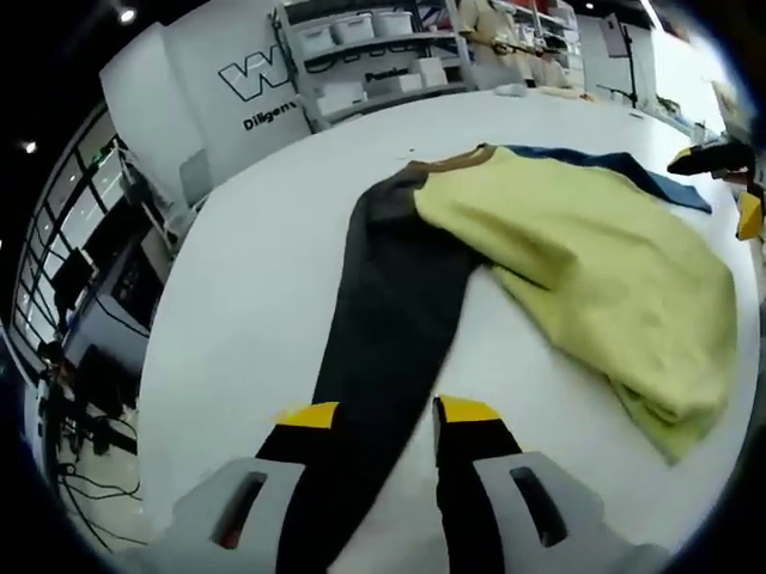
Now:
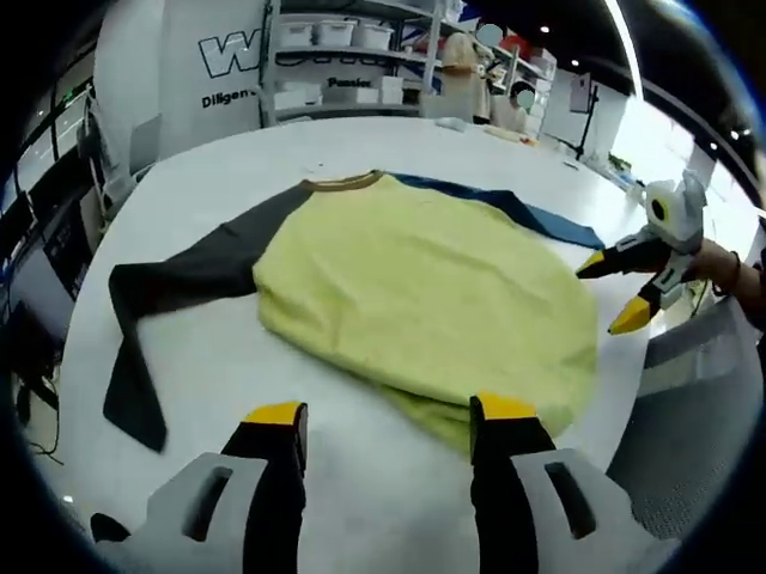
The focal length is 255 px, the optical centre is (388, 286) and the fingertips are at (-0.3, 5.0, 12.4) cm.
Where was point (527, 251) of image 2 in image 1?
[662, 219]
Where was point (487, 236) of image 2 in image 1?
[624, 204]
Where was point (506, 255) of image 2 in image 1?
[649, 224]
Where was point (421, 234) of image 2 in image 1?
[567, 208]
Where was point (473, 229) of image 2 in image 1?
[608, 198]
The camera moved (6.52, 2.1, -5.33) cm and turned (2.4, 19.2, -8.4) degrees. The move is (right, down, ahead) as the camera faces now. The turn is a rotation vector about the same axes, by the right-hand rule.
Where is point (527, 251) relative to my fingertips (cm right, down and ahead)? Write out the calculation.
Same point in image 1: (662, 219)
Lens distortion: too large to triangulate
Depth by eye ≈ 29.0 cm
Right of the camera ≈ 17.8 cm
Down from the camera ≈ -4.5 cm
Offset = (right, down, depth) − fingertips = (17.8, -4.5, 29.0) − (-0.3, 5.0, 12.4) = (18.1, -9.5, 16.6) cm
Would the fingertips close on that exact spot? no
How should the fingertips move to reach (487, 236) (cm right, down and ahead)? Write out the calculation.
Same point in image 1: (624, 204)
Lens distortion: too large to triangulate
Depth by eye ≈ 30.1 cm
Right of the camera ≈ 12.5 cm
Down from the camera ≈ -6.4 cm
Offset = (right, down, depth) − fingertips = (12.5, -6.4, 30.1) − (-0.3, 5.0, 12.4) = (12.8, -11.4, 17.7) cm
Would the fingertips close on that exact spot? no
